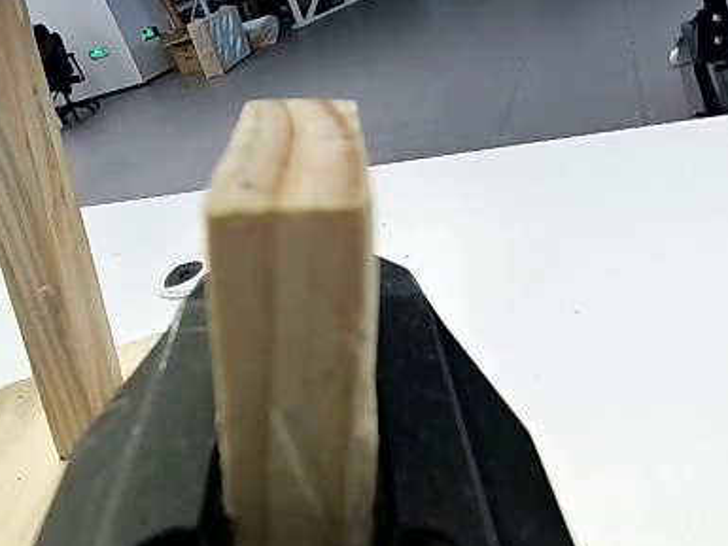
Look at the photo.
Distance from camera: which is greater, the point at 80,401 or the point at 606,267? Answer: The point at 606,267
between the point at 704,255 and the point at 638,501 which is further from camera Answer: The point at 704,255
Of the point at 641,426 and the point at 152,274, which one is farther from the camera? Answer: The point at 152,274
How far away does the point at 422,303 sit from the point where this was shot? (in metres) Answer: 0.078 m
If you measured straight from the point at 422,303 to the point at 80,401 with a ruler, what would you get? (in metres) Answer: 0.172 m
